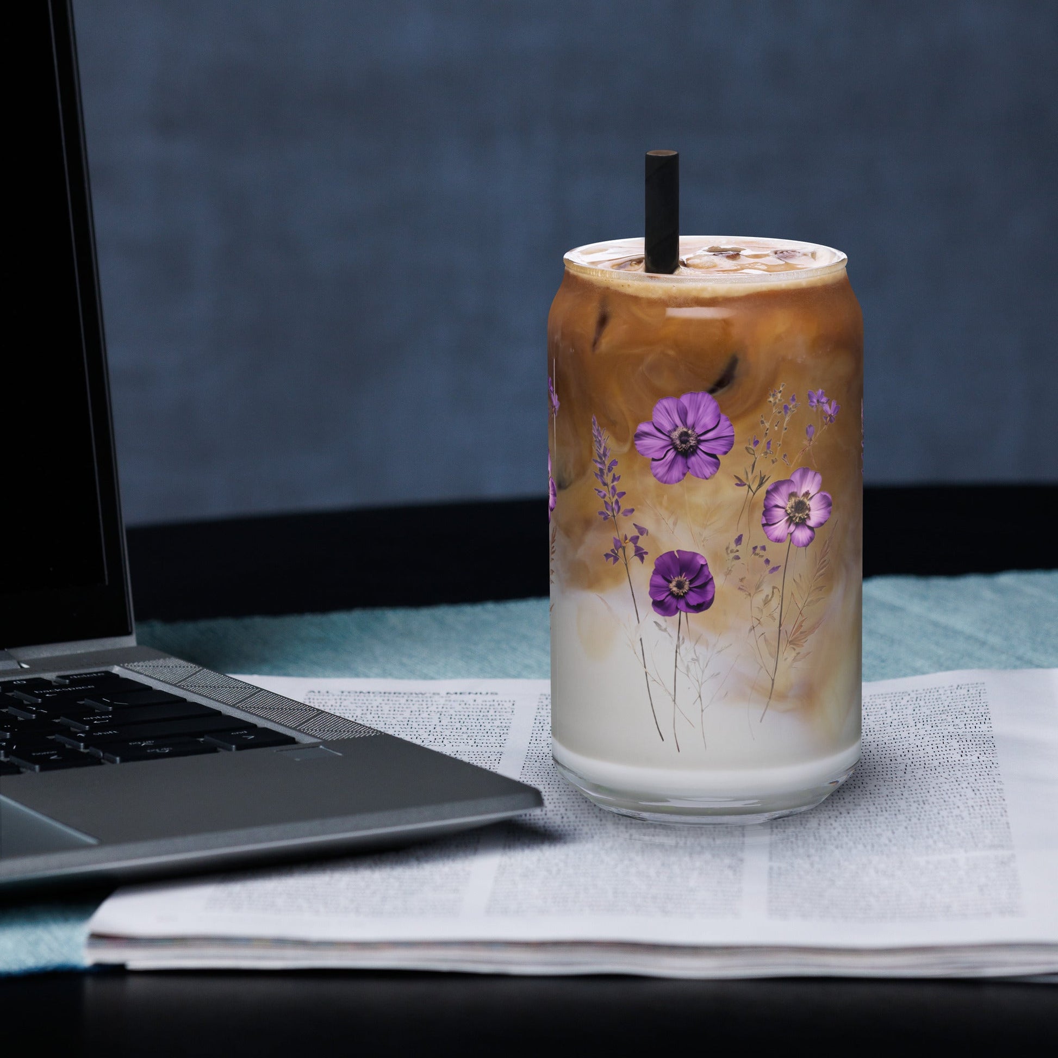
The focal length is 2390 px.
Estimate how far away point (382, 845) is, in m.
0.553
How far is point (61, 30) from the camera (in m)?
0.723
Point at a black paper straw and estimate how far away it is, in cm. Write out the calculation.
Position in the image: (661, 212)
Endpoints: (660, 271), (663, 150)
Apparent size = sqrt((663 - 660)^2 + (271 - 150)^2) = 121 px
Real size ≈ 2.8 cm
Distance from the camera = focal length * real size / apparent size = 2390 * 2.8 / 121 = 55.3 cm
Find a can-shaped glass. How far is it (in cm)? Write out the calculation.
Position in the image: (705, 528)
Endpoints: (705, 240), (705, 820)
Apparent size = 820 - 240 = 580 px
Real size ≈ 13.8 cm
Distance from the camera = focal length * real size / apparent size = 2390 * 13.8 / 580 = 56.9 cm
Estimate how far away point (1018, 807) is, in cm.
59.2
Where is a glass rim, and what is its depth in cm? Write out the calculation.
Position in the image: (699, 277)
Endpoints: (562, 258), (847, 262)
Apparent size = sqrt((847 - 562)^2 + (262 - 258)^2) = 285 px
Real size ≈ 6.7 cm
Distance from the camera = focal length * real size / apparent size = 2390 * 6.7 / 285 = 56.2 cm
